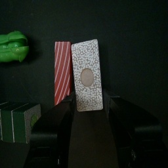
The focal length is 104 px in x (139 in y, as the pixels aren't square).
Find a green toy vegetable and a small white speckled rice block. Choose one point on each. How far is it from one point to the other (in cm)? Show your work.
Green toy vegetable: pixel (13, 48), depth ~ 14.6 cm
Small white speckled rice block: pixel (86, 75), depth ~ 13.9 cm
Offset in the image plane ~ 10.9 cm
Depth offset = 14.6 - 13.9 = 0.7 cm
Total distance = sqrt(offset in the image plane**2 + depth offset**2) = sqrt(10.9**2 + 0.7**2) = 10.9 cm
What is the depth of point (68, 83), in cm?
14.8
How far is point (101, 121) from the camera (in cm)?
16.7
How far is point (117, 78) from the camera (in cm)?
15.8
